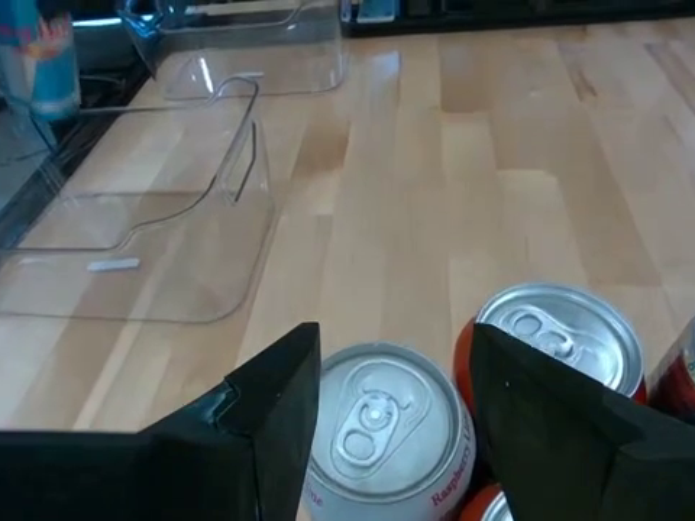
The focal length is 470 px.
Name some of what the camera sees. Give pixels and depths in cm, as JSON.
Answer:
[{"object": "silver-topped red can", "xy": [377, 433], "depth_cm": 14.5}]

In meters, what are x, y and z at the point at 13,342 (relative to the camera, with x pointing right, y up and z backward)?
(-0.250, -0.061, -0.341)

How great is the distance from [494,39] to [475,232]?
1.181 feet

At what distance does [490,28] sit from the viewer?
63.3cm

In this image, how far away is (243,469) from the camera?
0.056 metres

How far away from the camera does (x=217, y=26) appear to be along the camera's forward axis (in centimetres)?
66.0

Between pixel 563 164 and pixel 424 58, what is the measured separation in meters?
0.254

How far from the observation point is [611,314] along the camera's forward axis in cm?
16.6

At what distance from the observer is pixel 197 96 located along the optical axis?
1.913ft

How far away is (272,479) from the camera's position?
0.068 meters

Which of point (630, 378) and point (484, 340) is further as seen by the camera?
point (630, 378)

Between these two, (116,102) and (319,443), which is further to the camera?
(116,102)

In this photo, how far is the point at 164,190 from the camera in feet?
1.490

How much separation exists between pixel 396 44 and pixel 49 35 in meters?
0.436

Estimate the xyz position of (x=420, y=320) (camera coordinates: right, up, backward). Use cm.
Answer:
(5.0, -4.1, -32.2)

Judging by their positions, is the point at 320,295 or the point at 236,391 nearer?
the point at 236,391

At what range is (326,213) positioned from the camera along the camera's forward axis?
16.08 inches

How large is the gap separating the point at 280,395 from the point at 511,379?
4.0 cm
